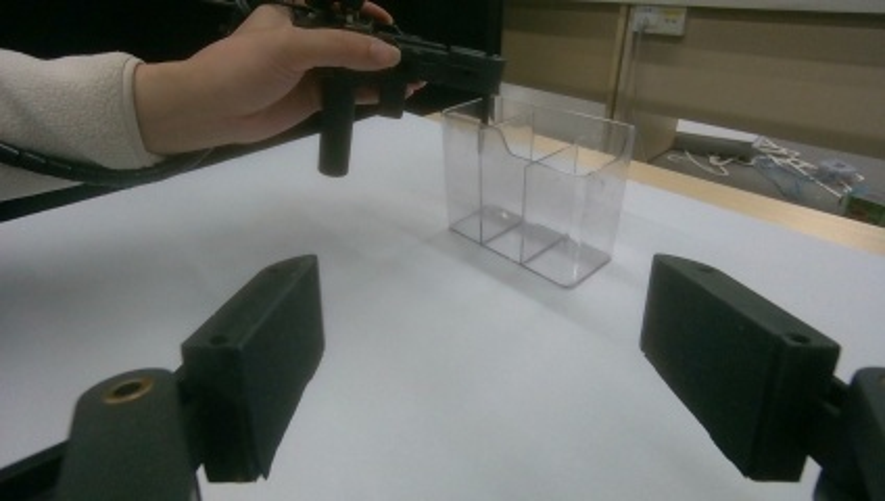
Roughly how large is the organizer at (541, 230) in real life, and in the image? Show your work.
Real size ≈ 13.3 cm
Edges: (446, 174), (621, 210)
Size in pixels = √((621 − 446)² + (210 − 174)²) = 179 px
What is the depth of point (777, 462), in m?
0.07
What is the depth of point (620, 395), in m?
0.24
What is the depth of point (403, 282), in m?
0.33
